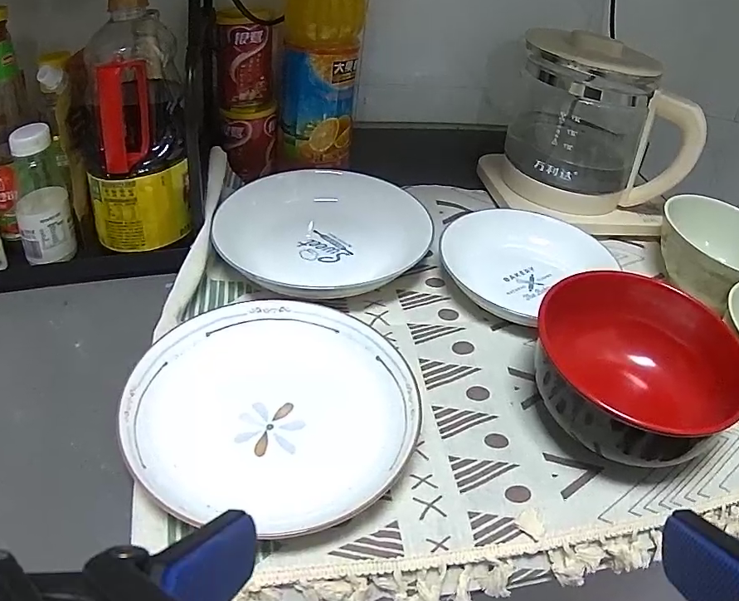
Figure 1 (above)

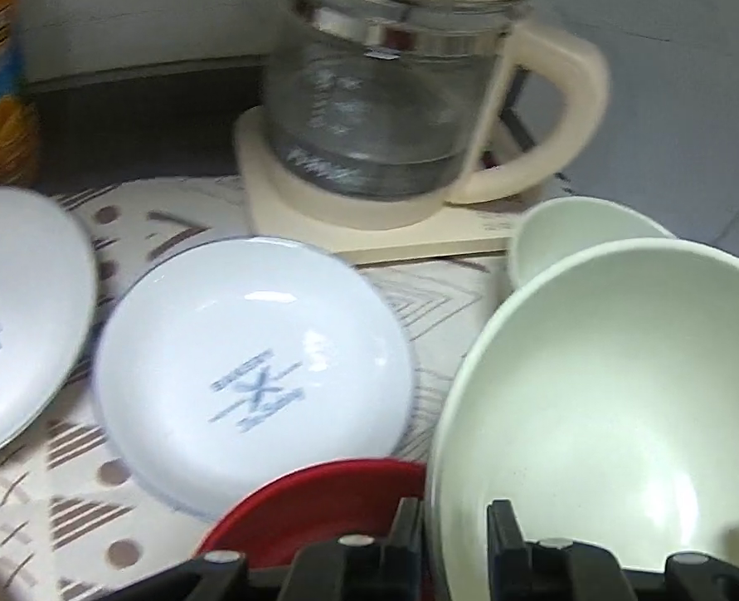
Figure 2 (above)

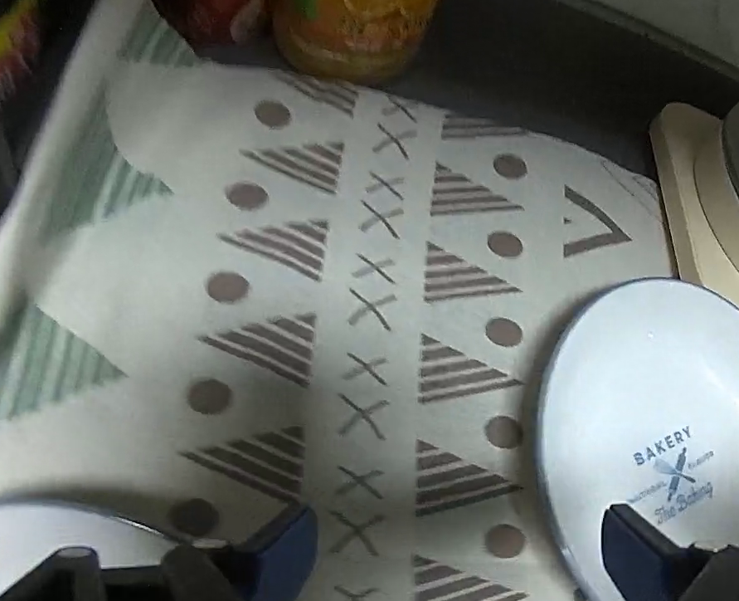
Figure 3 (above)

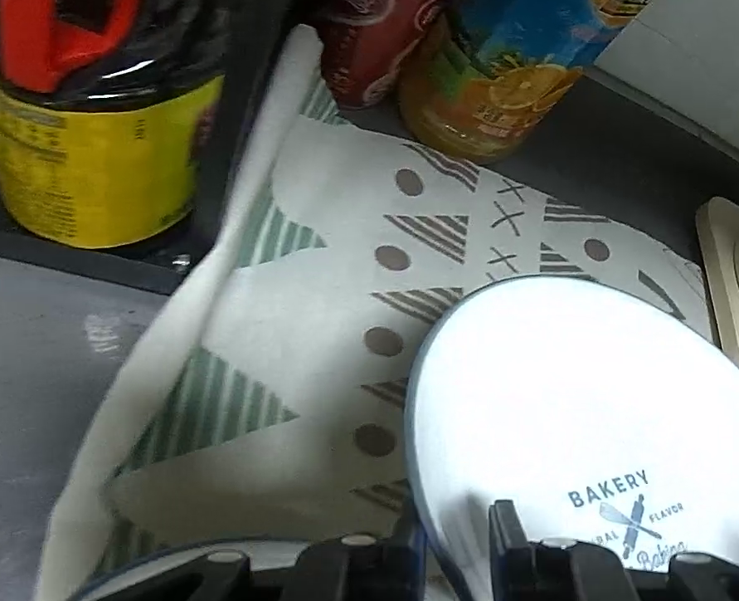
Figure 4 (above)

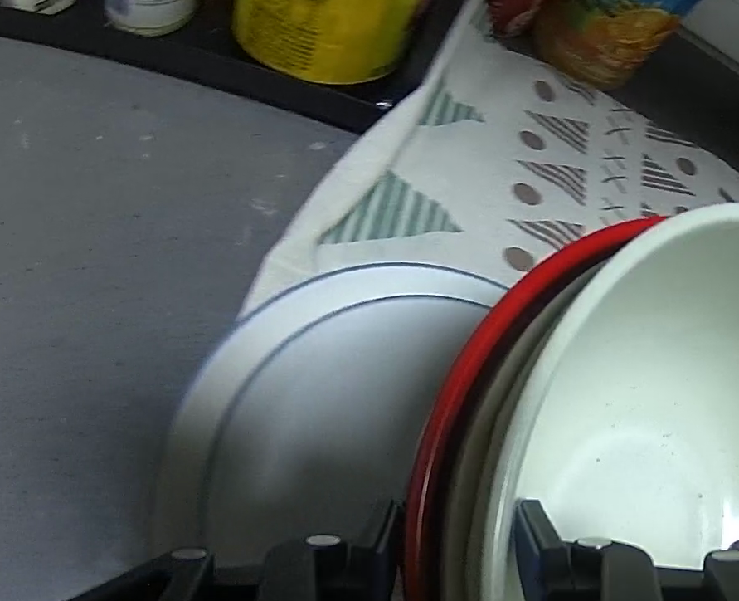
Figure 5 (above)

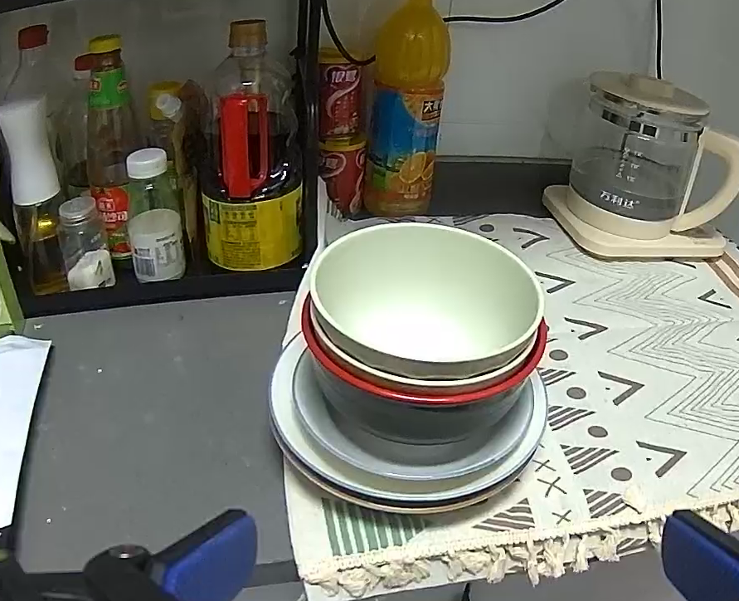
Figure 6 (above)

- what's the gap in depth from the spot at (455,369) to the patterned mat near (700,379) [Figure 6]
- Measured from the camera, the patterned mat near (700,379) sits behind the spot at (455,369) by 0.185 m.
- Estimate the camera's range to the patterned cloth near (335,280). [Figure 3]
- The estimated depth of the patterned cloth near (335,280) from the camera is 0.266 m.
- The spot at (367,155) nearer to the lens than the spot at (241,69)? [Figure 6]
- no
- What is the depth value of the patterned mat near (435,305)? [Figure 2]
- The estimated depth of the patterned mat near (435,305) from the camera is 0.409 m.
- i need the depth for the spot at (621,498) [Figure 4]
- From the look of it, the spot at (621,498) is 0.180 m from the camera.
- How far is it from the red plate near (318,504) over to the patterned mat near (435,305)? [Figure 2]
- The red plate near (318,504) and the patterned mat near (435,305) sit about 0.185 m from each other.
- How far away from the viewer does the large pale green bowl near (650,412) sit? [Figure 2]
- The camera is separated from the large pale green bowl near (650,412) by 0.196 m.
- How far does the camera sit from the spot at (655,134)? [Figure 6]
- Along the camera's viewing axis, the spot at (655,134) is 0.632 m out.
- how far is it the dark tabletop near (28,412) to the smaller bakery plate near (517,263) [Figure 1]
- As the crow flies, the dark tabletop near (28,412) to the smaller bakery plate near (517,263) is 0.462 m.
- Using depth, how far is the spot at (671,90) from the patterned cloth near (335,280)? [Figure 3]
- Taking depth into account, the spot at (671,90) and the patterned cloth near (335,280) are 0.273 m apart.
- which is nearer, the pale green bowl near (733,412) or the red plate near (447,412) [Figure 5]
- For the pale green bowl near (733,412) versus the red plate near (447,412), closer to the camera is the red plate.
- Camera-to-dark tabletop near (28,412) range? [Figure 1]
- The estimated depth of the dark tabletop near (28,412) from the camera is 0.426 m.
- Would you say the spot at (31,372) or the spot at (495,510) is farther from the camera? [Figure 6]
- Between the spot at (31,372) and the spot at (495,510), the more distant from the lens is the spot at (31,372).
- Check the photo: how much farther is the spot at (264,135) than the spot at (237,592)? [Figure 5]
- With the spot at (237,592) set to zero depth, the spot at (264,135) sits at 0.228 m.
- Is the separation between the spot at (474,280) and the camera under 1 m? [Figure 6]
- yes
